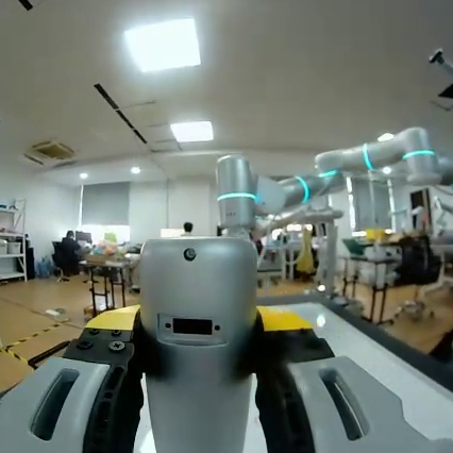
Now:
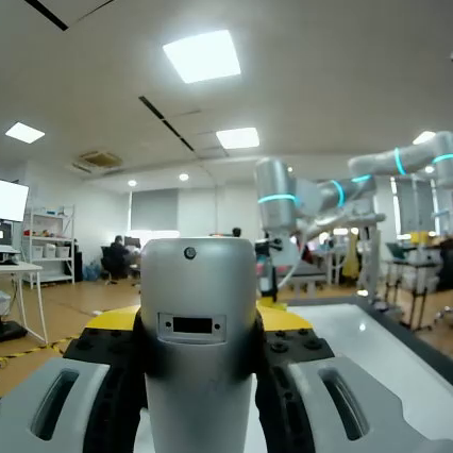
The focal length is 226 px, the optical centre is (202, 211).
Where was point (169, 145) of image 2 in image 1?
[122, 136]
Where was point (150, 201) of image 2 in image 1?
[101, 195]
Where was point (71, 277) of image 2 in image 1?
[24, 274]
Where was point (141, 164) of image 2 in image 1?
[94, 156]
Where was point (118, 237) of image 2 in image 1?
[70, 232]
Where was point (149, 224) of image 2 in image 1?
[100, 219]
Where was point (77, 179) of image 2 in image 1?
[28, 171]
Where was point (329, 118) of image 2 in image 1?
[287, 115]
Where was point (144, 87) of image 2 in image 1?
[101, 76]
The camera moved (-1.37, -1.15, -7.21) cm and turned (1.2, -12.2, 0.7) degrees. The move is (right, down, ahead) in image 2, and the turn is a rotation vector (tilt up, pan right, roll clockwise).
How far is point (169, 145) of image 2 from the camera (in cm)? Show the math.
Same point in image 1: (122, 136)
Lens distortion: too large to triangulate
Depth by eye ≈ 370.0 cm
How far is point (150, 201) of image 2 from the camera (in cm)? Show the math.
Same point in image 1: (101, 195)
Lens distortion: too large to triangulate
Depth by eye ≈ 561.9 cm
